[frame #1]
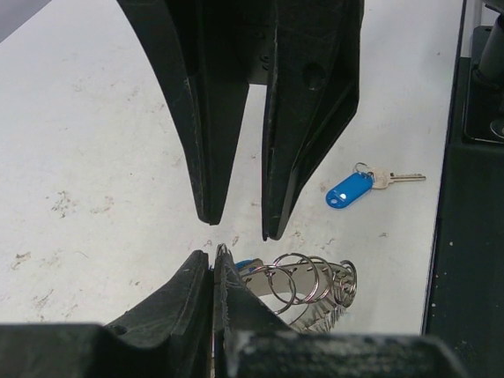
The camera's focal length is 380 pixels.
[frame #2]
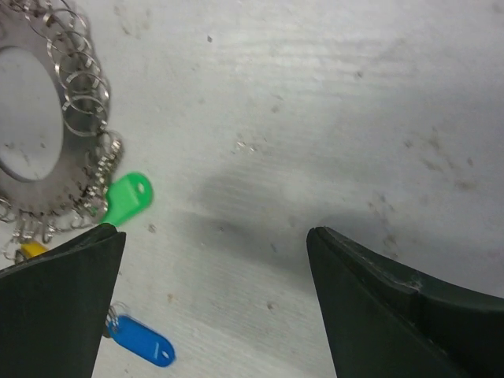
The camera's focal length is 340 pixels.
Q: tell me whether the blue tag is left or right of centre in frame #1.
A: right
